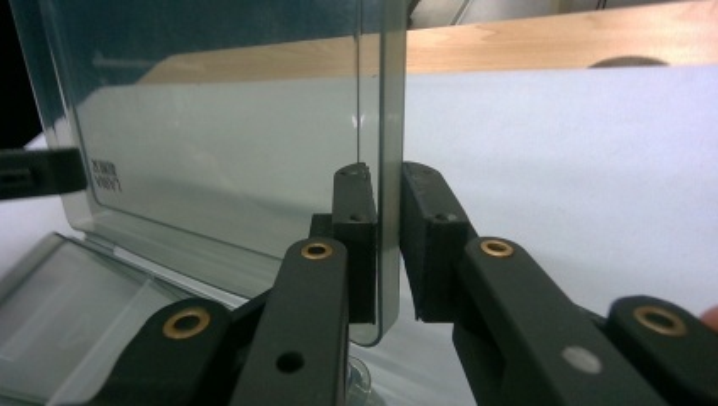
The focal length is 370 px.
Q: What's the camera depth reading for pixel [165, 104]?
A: 0.165 m
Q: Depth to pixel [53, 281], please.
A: 0.192 m
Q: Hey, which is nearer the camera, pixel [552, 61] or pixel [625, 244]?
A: pixel [625, 244]
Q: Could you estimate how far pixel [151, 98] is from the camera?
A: 0.167 m
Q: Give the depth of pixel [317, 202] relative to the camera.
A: 0.141 m
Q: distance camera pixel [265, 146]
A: 0.148 m
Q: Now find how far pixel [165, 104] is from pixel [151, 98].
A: 0.008 m
